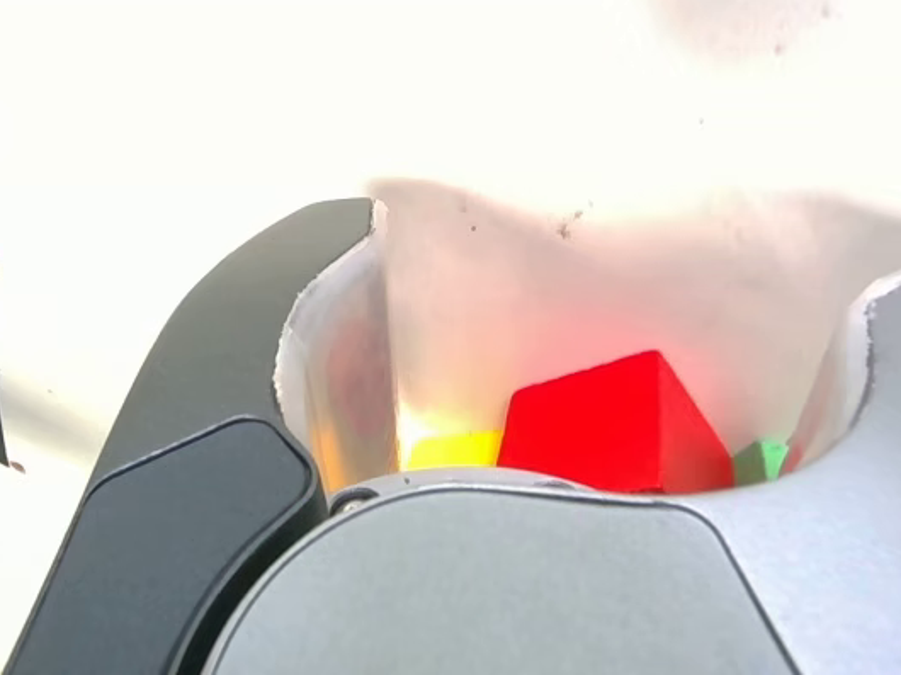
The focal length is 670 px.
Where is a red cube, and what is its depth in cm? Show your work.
Location: (612, 427)
Opposite edges: (507, 421), (706, 421)
Size in the image = 706 - 507 = 199 px
Real size ≈ 4.7 cm
Depth = focal length · real size / size in the image = 670 · 4.7 / 199 = 15.8 cm
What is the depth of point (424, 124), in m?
0.14
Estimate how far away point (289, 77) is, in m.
0.14
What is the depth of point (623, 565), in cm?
5.3
